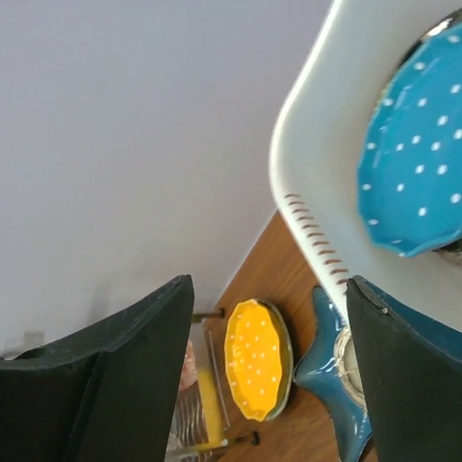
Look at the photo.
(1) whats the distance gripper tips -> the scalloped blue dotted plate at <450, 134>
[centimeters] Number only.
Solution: 23.8
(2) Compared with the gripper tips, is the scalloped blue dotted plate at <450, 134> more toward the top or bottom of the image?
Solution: top
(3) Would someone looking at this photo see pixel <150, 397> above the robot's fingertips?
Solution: no
